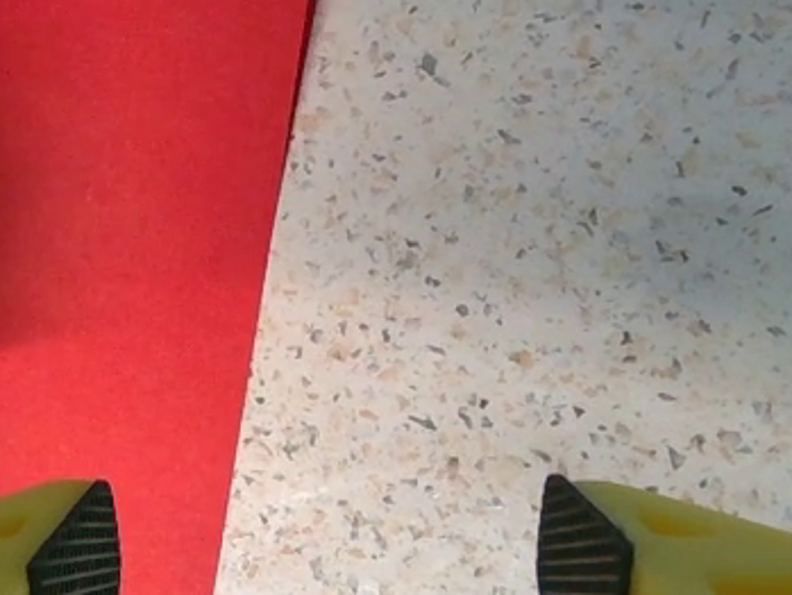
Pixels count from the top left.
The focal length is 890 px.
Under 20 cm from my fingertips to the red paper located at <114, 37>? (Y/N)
Y

